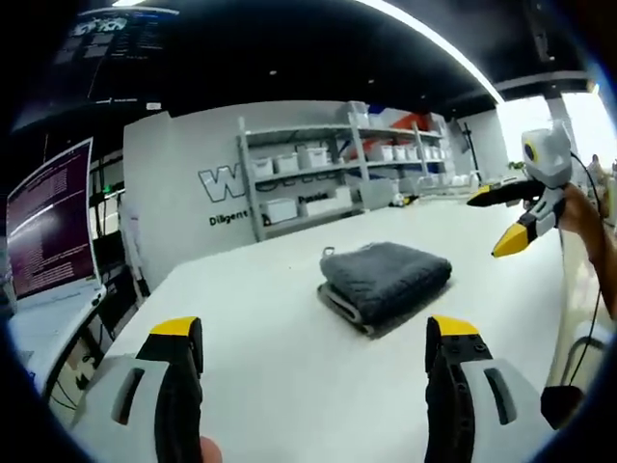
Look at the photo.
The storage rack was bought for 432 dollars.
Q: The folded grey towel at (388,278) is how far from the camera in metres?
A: 0.263
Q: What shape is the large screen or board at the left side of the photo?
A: Rectangular
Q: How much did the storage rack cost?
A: The storage rack cost 432 dollars.
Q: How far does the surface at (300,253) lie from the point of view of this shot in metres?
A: 0.708
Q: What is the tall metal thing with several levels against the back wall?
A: It is a shelving unit.
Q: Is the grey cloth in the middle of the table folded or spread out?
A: The grey cloth is folded.
